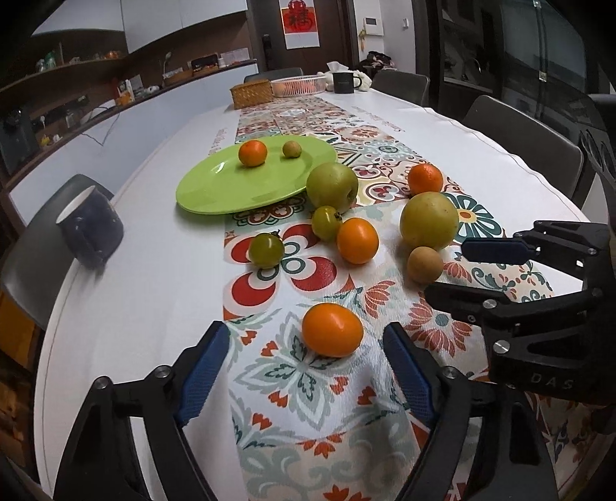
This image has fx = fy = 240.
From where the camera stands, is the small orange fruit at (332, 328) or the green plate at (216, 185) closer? the small orange fruit
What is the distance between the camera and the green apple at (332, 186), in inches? around 7.6 inches
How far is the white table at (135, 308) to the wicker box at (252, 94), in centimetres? around 87.7 centimetres
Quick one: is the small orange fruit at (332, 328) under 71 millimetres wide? yes
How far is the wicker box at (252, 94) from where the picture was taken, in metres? around 0.725 metres
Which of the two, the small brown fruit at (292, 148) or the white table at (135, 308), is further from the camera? the small brown fruit
